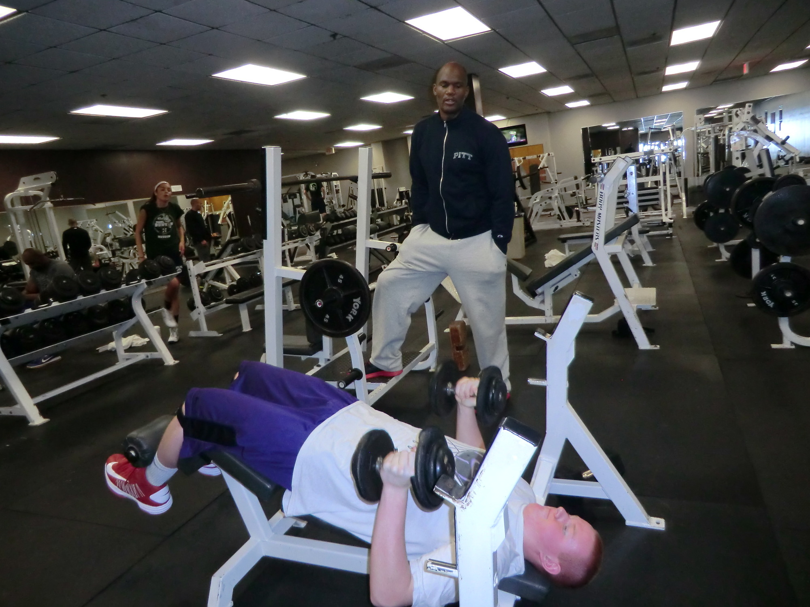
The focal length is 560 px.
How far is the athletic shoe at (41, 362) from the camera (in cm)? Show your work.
Edges: (26, 367), (59, 355)
Physical size across the line of sight ≈ 37.5 cm
Size in pixels = sqrt((59 - 26)^2 + (367 - 355)^2) = 35 px
Distance = focal length * physical size / size in pixels = 560 * 37.5 / 35 = 600.0 cm
